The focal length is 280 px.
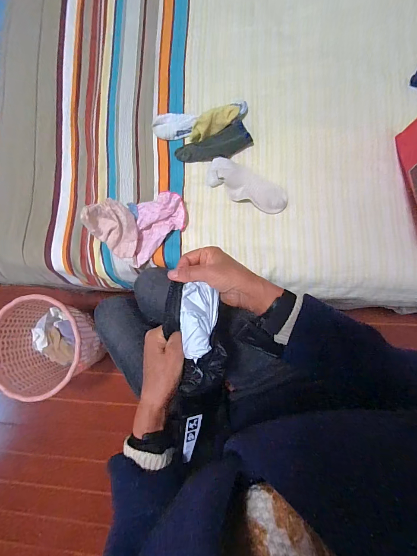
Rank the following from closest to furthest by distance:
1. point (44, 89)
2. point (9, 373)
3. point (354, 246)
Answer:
point (354, 246)
point (44, 89)
point (9, 373)

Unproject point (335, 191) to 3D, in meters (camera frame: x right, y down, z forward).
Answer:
(0.246, -0.168, 0.551)

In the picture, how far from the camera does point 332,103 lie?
553mm

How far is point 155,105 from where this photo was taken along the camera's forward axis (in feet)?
1.998

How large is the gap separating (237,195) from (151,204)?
0.173m

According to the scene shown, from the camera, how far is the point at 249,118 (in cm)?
58.2

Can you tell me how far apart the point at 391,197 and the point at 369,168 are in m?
0.071

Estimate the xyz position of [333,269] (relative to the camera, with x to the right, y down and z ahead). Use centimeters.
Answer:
(23.2, -1.7, 53.0)

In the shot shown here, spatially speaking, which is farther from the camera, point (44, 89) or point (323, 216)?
point (44, 89)

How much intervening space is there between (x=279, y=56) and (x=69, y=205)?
54.1 cm

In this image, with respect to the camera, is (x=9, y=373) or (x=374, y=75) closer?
(x=374, y=75)

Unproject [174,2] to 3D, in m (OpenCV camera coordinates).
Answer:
(-0.073, -0.594, 0.612)

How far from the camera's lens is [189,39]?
0.605 m

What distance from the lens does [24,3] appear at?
2.113ft

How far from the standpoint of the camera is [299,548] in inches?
7.68

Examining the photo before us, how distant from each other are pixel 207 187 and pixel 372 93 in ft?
1.187

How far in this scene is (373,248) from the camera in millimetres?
523

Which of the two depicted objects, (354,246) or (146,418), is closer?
(146,418)

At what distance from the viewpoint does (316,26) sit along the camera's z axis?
22.62 inches

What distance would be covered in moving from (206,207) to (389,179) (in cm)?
35.4

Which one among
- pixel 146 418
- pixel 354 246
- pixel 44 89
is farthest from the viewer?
pixel 44 89

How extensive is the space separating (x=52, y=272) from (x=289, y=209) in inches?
20.36

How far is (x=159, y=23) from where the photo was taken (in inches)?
24.14
